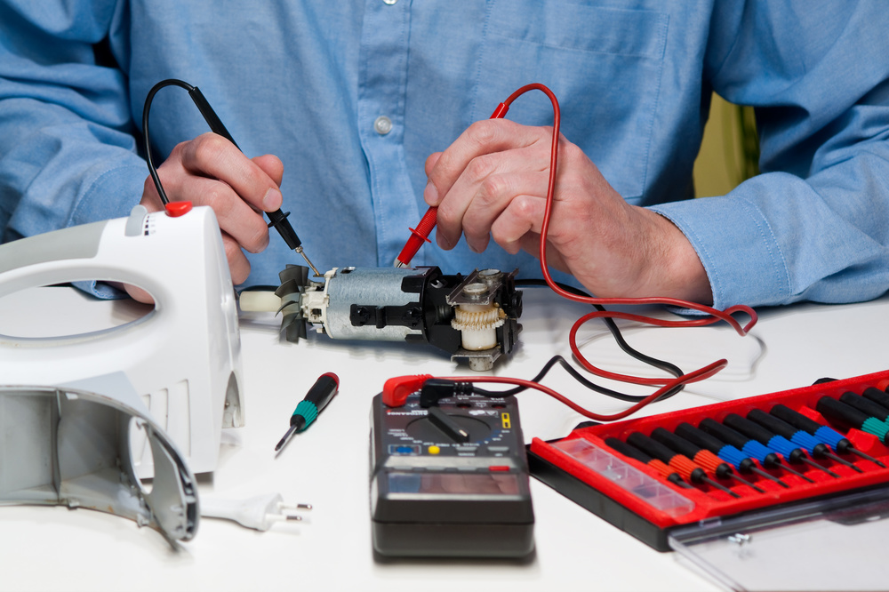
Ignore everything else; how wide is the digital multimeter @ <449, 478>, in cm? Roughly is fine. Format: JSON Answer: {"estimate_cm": 9}
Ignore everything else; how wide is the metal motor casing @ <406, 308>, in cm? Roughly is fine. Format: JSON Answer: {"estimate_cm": 4}
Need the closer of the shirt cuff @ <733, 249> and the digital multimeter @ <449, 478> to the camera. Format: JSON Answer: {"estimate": "digital multimeter"}
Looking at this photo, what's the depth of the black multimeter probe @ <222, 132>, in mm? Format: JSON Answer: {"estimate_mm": 655}
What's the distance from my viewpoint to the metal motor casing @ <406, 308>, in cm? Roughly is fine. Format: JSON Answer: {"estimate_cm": 59}
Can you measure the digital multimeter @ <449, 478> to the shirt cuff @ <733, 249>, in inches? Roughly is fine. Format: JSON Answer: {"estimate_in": 12}
